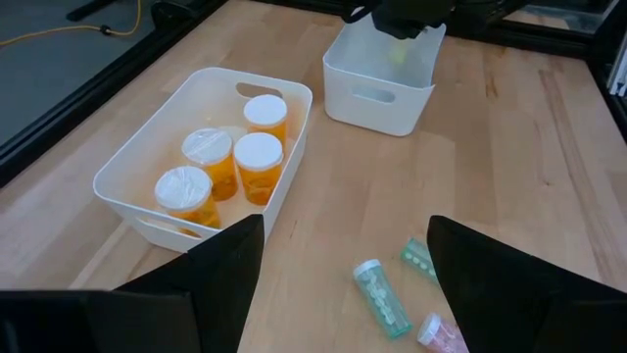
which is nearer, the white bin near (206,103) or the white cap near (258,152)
white cap

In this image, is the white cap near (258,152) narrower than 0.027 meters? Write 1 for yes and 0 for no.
0

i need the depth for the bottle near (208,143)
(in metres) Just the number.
0.296

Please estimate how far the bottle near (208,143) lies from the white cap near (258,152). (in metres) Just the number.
0.048

